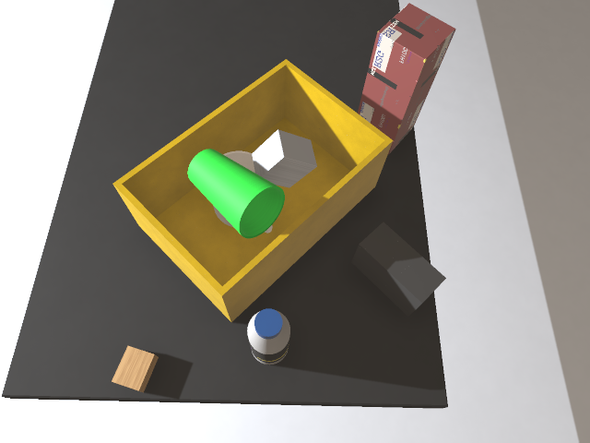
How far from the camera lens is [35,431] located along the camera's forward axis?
1.105m

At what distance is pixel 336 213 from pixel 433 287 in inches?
6.44

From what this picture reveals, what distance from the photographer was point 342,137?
2.182 feet

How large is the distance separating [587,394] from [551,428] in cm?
14.3

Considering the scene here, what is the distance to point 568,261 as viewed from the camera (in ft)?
4.458

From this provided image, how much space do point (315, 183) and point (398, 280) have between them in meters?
0.211

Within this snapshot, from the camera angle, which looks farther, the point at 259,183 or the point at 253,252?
the point at 253,252

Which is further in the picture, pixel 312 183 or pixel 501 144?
pixel 501 144

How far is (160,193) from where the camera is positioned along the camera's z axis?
0.630 metres

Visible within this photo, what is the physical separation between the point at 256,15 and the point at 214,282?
1.925ft

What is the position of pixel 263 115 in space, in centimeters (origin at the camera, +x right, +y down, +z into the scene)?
(-4.9, -16.3, 69.8)

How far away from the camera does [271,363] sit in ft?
1.872

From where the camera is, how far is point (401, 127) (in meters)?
0.682

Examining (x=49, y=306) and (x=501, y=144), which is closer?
(x=49, y=306)

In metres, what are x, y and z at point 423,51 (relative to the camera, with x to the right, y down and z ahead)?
(0.159, -0.210, 0.558)

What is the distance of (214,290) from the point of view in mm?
509

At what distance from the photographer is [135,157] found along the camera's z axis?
712 mm
